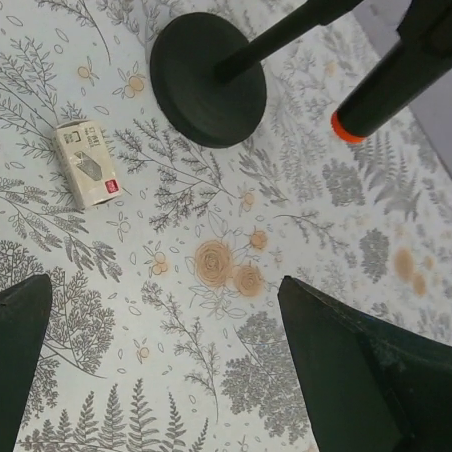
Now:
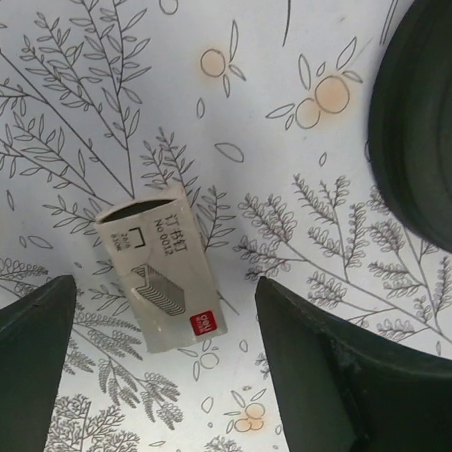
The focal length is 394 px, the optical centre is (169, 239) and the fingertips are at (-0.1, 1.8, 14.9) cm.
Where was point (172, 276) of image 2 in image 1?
[94, 158]
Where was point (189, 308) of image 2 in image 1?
[104, 177]
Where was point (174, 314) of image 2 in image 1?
[97, 180]
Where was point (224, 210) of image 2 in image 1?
[107, 138]
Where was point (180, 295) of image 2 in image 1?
[99, 169]
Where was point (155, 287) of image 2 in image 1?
[86, 164]
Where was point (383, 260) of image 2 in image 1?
[186, 156]
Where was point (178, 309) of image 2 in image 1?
[98, 177]
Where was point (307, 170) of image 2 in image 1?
[137, 116]
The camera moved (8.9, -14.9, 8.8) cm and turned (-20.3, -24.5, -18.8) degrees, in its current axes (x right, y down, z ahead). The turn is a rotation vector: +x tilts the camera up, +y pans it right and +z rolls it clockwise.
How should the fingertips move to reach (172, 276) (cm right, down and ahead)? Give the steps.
Match in image 1: (94, 158)
Lens distortion: small
Without the rotation = (94, 158) rotated by (20.3, 24.5, 18.8) degrees = (329, -5)
Disparity in y = -5 − 276 = -281 px
Pixels from centre = -5 − 239 = -244 px
Depth = (focal length × move down − pixels from centre × move ahead) ÷ disparity = (394 × (-14.9) − (-244) × 8.8) ÷ (-281) = (-5870.6 − (-2147.2)) ÷ (-281) = -3723.4 ÷ (-281) = 13.3 cm
Right of the camera = (x − centre x) × depth ÷ focal length = (172 − 169) × 13.3 ÷ 394 = 0.1 cm
Down from the camera = (y − centre y) × depth ÷ focal length = (276 − 239) × 13.3 ÷ 394 = 1.2 cm
From the fingertips = (right, down, depth) − fingertips = (0.1, 1.2, 13.3) − (-0.1, 1.8, 14.9) = (0.2, -0.6, -1.6) cm
Between the fingers? maybe
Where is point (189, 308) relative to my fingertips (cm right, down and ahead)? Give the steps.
Match in image 1: (104, 177)
Lens distortion: small
Without the rotation = (104, 177) rotated by (20.3, 24.5, 18.8) degrees = (332, 22)
Disparity in y = 22 − 308 = -286 px
Pixels from centre = 22 − 239 = -217 px
Depth = (focal length × move down − pixels from centre × move ahead) ÷ disparity = (394 × (-14.9) − (-217) × 8.8) ÷ (-286) = (-5870.6 − (-1909.6)) ÷ (-286) = -3961 ÷ (-286) = 13.8 cm
Right of the camera = (x − centre x) × depth ÷ focal length = (189 − 169) × 13.8 ÷ 394 = 0.7 cm
Down from the camera = (y − centre y) × depth ÷ focal length = (308 − 239) × 13.8 ÷ 394 = 2.4 cm
From the fingertips = (right, down, depth) − fingertips = (0.7, 2.4, 13.8) − (-0.1, 1.8, 14.9) = (0.8, 0.6, -1.1) cm
Between the fingers? yes
